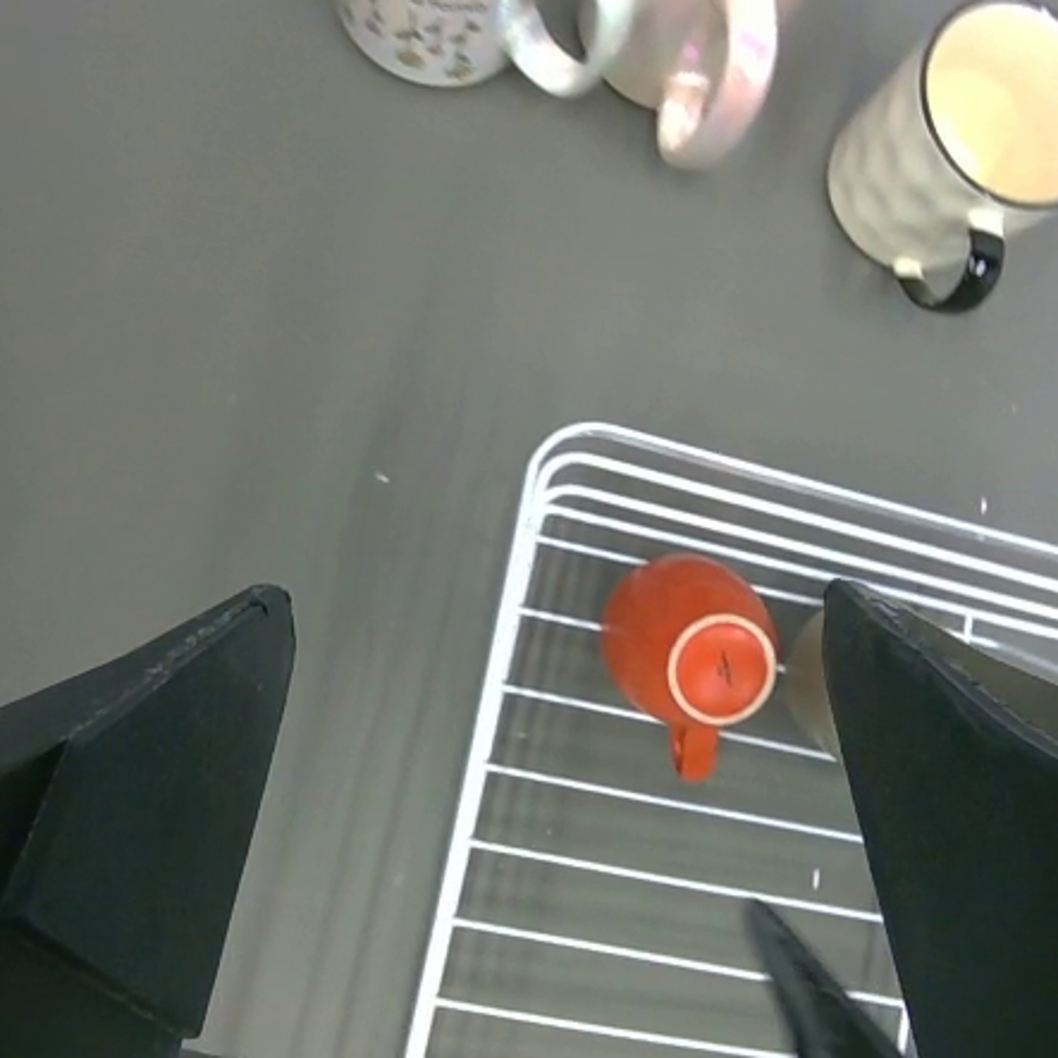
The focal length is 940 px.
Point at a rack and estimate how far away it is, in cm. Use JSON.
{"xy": [586, 937], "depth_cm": 37.3}
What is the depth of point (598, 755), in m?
0.384
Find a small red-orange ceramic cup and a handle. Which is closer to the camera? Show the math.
Small red-orange ceramic cup: at (691, 641), depth ≈ 31.4 cm
Handle: at (708, 115), depth ≈ 34.8 cm
Depths: 31.4 < 34.8
Closer: small red-orange ceramic cup
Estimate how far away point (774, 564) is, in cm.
40.6
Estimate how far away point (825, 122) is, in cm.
44.4
